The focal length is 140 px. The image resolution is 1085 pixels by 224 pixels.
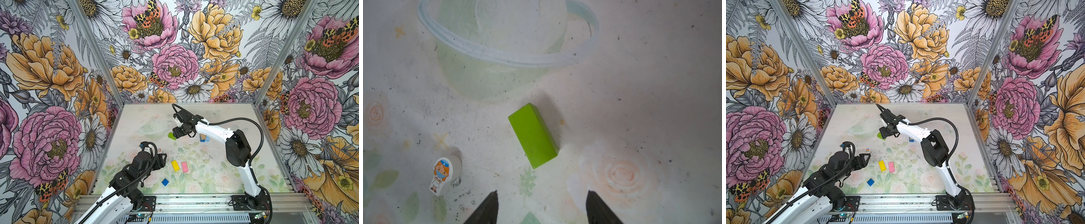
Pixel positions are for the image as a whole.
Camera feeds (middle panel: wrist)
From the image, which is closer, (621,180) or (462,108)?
(621,180)

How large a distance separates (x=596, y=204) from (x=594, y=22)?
0.590 ft

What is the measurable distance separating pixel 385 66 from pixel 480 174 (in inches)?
9.35

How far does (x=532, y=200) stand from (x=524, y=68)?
0.158 metres

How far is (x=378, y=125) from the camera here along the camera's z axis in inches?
8.94

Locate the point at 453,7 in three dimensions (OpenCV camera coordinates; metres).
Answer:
(-0.133, -0.145, 0.214)

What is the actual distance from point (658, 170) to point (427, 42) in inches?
13.77

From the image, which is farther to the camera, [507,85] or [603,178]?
[507,85]

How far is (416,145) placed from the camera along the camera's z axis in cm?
20.9

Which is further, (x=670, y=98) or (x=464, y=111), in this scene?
(x=464, y=111)

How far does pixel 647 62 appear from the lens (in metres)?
0.156

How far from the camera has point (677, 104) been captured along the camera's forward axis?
146 mm

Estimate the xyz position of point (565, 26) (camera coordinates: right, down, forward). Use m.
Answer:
(0.028, -0.099, 0.177)

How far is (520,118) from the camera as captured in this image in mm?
149

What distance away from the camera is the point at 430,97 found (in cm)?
21.0

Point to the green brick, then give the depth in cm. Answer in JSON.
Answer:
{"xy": [533, 135], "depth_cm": 14.5}

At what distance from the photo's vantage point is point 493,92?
0.625ft

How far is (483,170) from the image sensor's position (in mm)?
184
